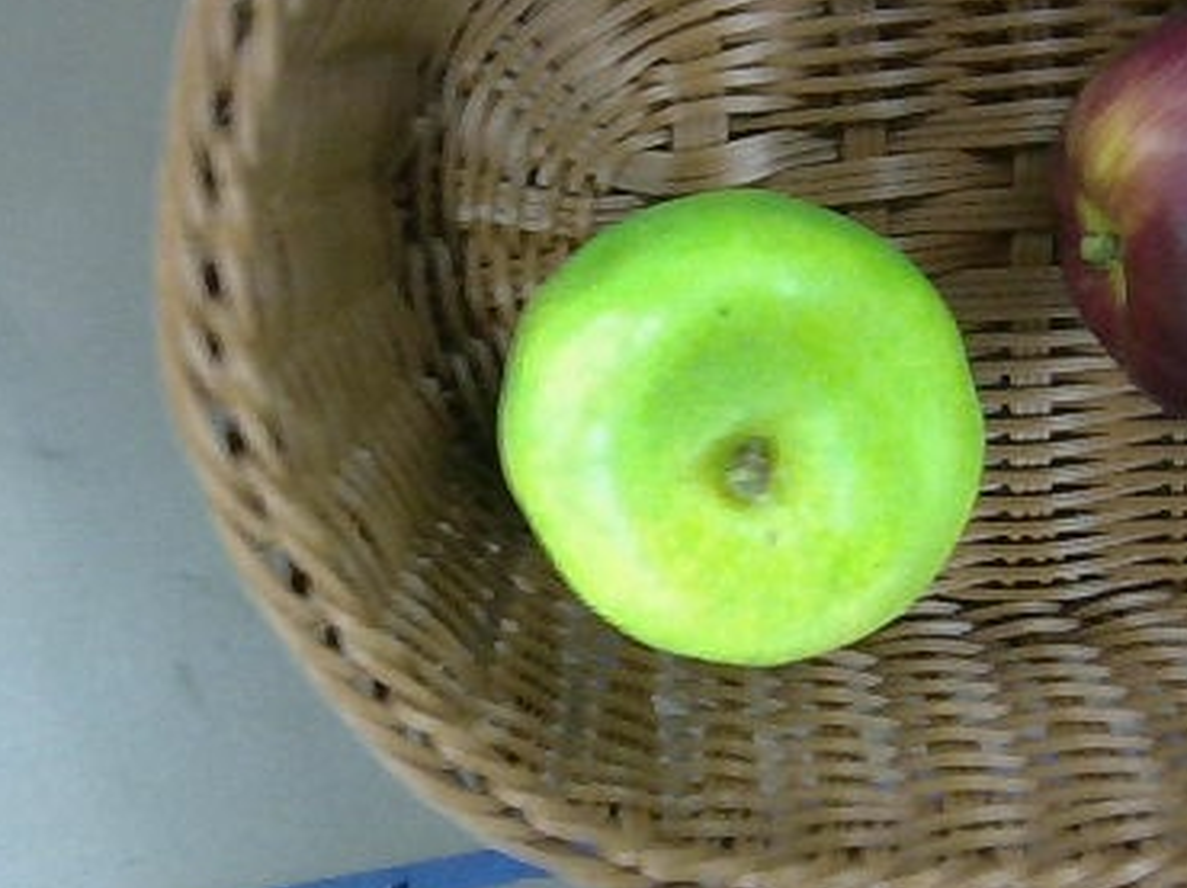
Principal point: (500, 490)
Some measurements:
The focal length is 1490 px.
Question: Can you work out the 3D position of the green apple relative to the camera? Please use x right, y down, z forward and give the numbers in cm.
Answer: (3.8, -1.4, 23.5)

